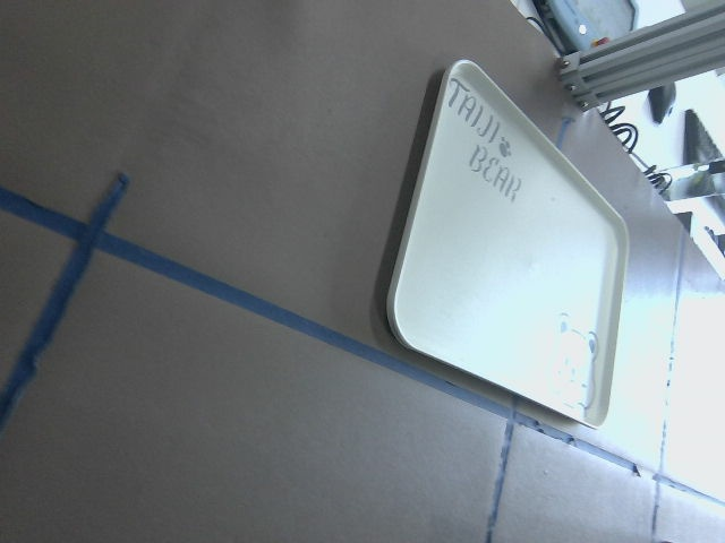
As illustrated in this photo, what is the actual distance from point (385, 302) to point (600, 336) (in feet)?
1.010

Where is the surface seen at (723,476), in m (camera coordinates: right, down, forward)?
(0.524, 0.295, 0.761)

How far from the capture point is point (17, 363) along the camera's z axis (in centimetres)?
25.2

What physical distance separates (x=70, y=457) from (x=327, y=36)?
31.5cm

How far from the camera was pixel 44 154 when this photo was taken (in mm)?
267

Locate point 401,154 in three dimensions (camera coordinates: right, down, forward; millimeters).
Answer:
(31, -95, 418)

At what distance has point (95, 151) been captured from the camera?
28.2cm

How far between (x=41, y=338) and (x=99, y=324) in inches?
1.06

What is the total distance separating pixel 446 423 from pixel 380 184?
0.198 metres

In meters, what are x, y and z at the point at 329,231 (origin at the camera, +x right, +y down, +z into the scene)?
(-0.024, -0.030, 0.369)

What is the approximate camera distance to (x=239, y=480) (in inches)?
12.41

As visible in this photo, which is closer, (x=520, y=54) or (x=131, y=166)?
(x=131, y=166)

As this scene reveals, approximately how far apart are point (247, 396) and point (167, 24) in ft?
0.748

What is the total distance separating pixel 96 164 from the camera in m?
0.281

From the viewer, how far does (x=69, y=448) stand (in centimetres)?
26.2

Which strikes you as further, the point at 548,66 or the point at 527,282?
the point at 548,66

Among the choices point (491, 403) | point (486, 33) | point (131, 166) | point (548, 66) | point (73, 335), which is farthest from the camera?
point (548, 66)

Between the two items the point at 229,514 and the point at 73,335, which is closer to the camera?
the point at 73,335

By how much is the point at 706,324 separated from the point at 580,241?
34.2cm

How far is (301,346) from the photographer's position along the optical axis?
1.143 feet

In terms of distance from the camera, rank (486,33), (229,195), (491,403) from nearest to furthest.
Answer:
(229,195), (491,403), (486,33)

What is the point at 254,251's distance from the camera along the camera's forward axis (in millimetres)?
333

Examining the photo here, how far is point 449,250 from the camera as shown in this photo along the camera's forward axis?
1.448ft
